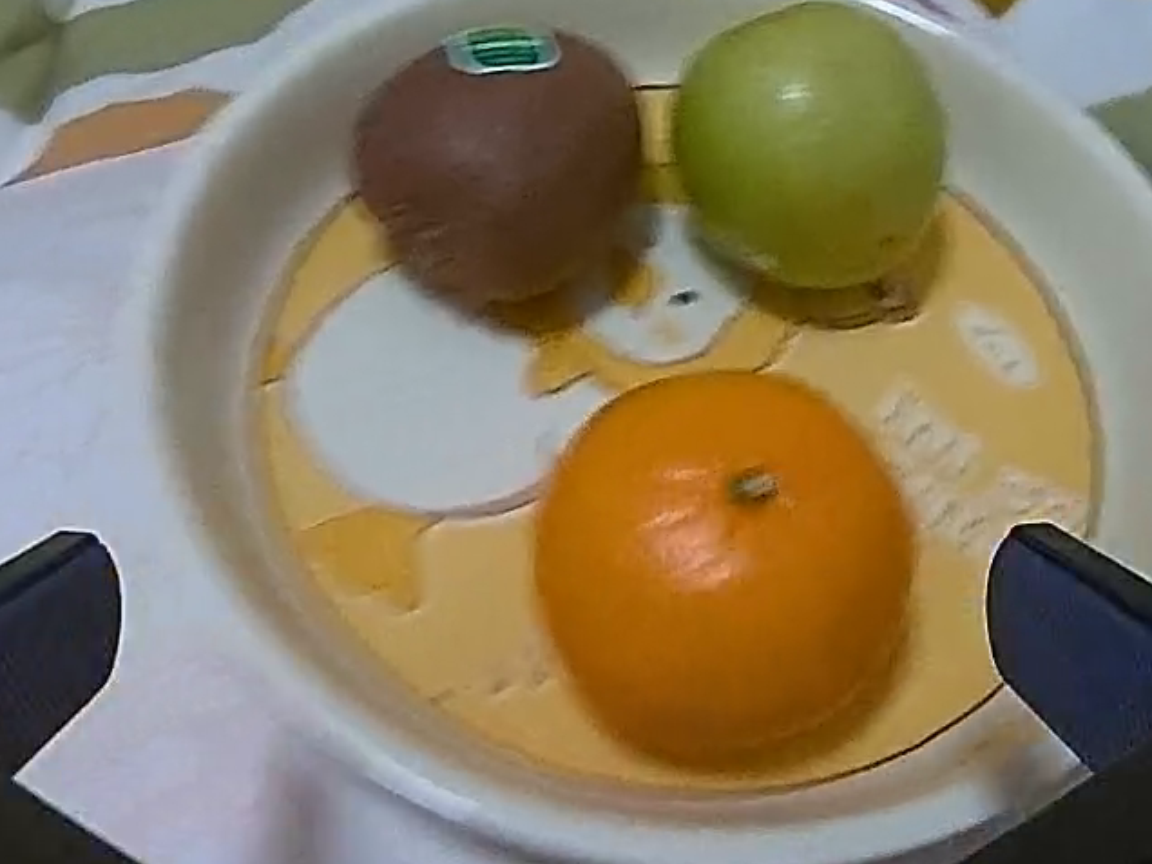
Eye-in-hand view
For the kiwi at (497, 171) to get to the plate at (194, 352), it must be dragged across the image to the left.
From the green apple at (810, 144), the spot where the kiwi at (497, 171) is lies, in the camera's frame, 6 cm left, 1 cm down and 0 cm back.
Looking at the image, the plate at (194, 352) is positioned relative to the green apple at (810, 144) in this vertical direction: down.
